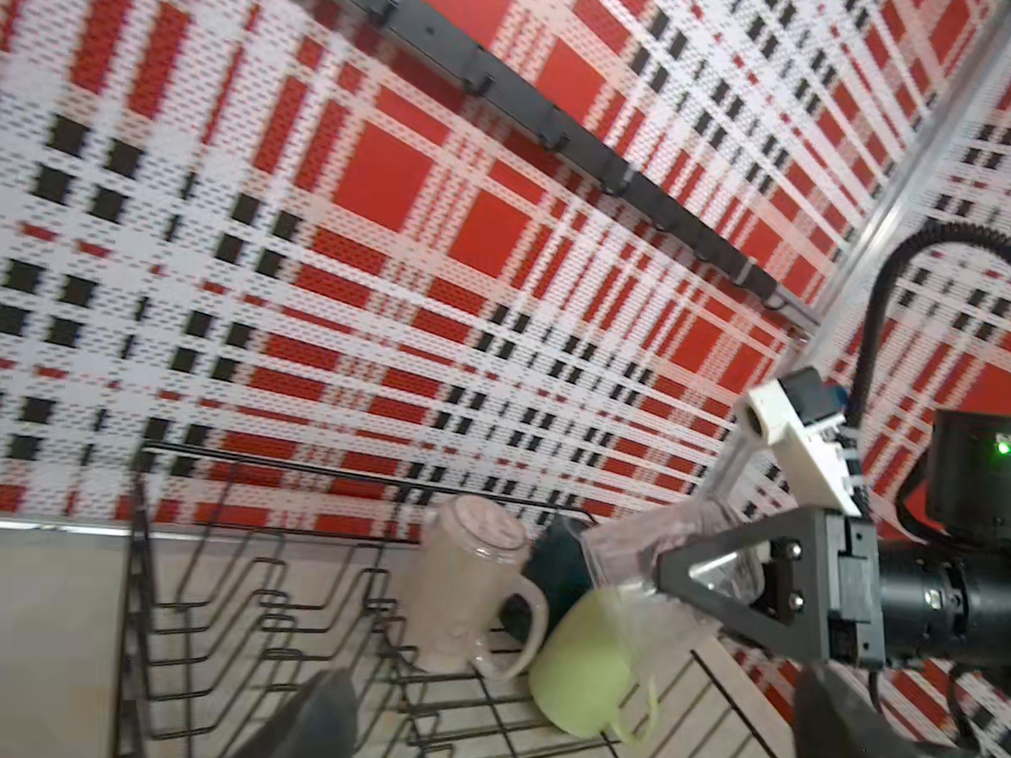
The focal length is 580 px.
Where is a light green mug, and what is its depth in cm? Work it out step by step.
Location: (581, 679)
Opposite edges: (558, 624), (617, 737)
Apparent span = √((617 - 558)² + (737 - 624)²) = 127 px
True span ≈ 11.1 cm
Distance from the camera = focal length · true span / apparent span = 580 · 11.1 / 127 = 50.7 cm
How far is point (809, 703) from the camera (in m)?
0.089
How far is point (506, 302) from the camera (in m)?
0.630
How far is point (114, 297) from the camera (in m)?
0.442
